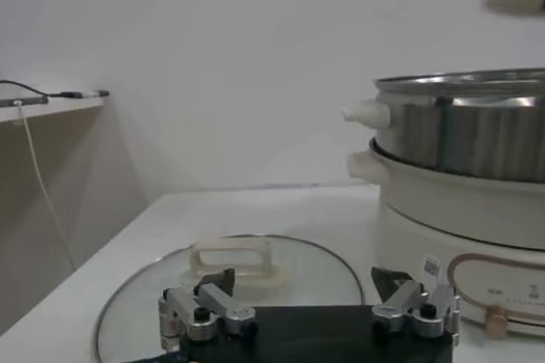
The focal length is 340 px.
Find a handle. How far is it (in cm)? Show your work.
Location: (224, 244)
Edges: (190, 257), (270, 257)
Size in pixels = 270 - 190 = 80 px
True size ≈ 8.9 cm
Distance from the camera = focal length × true size / size in pixels = 340 × 8.9 / 80 = 37.8 cm
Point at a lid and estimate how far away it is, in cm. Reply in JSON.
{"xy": [300, 271], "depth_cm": 43.0}
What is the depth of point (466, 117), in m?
0.27
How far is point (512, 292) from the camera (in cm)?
28.6
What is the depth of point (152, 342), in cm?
32.7
